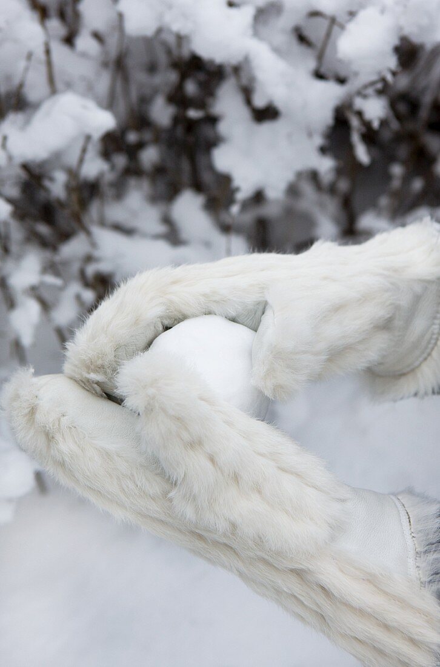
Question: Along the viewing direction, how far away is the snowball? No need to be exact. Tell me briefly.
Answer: Looking through the camera, the snowball is about 44 cm away.

